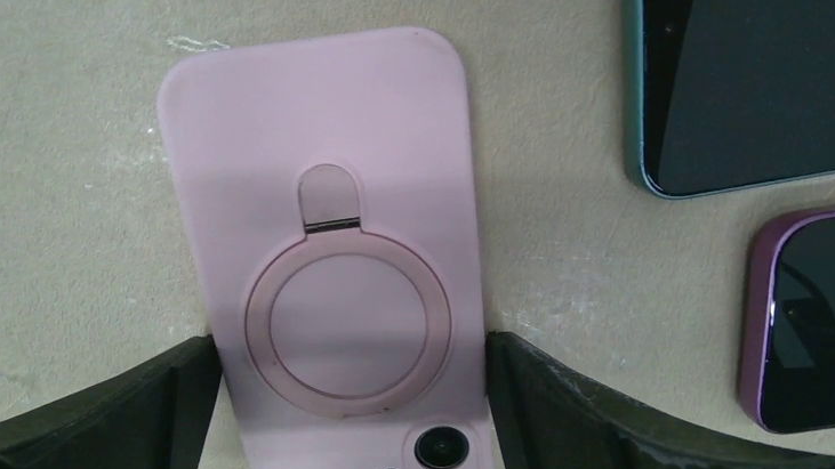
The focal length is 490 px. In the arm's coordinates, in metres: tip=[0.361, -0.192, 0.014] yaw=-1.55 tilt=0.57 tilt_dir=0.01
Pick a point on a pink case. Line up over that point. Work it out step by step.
Pink case: at (316, 127)
Where the gripper would land: (354, 343)
Gap right in the picture ≈ -0.009 m
Gap up in the picture ≈ 0.063 m
Picture right, in the arm's axes = (cos(yaw), sin(yaw)) = (cos(-1.55), sin(-1.55)) = (0.021, -1.000)
Picture up, in the arm's axes = (-sin(yaw), cos(yaw)) = (1.000, 0.021)
Move = gap right · picture right + gap up · picture up = -0.009 · (0.021, -1.000) + 0.063 · (1.000, 0.021) = (0.063, 0.010) m
New position = tip + move = (0.361, -0.192) + (0.063, 0.010) = (0.424, -0.182) m
Distance to move = √(0.063² + 0.010²) = 0.064 m
Lined up before moving (within 0.02 m)? 0.064 ≥ 0.02, so no
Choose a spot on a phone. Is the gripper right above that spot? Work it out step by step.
Phone: at (797, 375)
Where the gripper would land: (354, 343)
Gap right in the picture ≈ 0.134 m
Gap up in the picture ≈ -0.009 m
Picture right, in the arm's axes = (cos(yaw), sin(yaw)) = (cos(-1.55), sin(-1.55)) = (0.021, -1.000)
Picture up, in the arm's axes = (-sin(yaw), cos(yaw)) = (1.000, 0.021)
Move = gap right · picture right + gap up · picture up = 0.134 · (0.021, -1.000) + (-0.009) · (1.000, 0.021) = (-0.006, -0.134) m
New position = tip + move = (0.361, -0.192) + (-0.006, -0.134) = (0.355, -0.326) m
Distance to move = √((-0.006)² + (-0.134)²) = 0.134 m
Lined up (within 0.02 m)? 0.134 ≥ 0.02, so no
